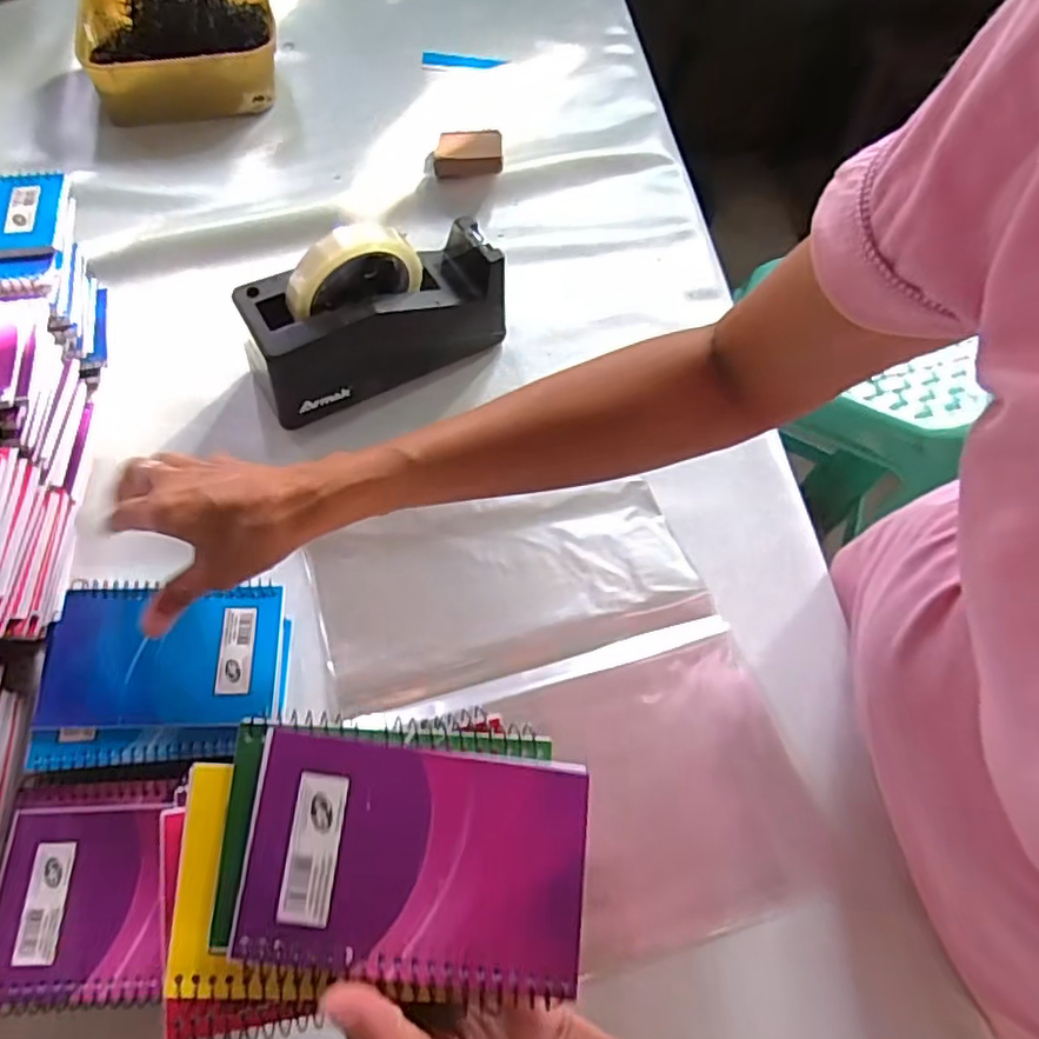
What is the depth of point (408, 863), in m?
0.27
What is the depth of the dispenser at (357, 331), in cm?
53.5
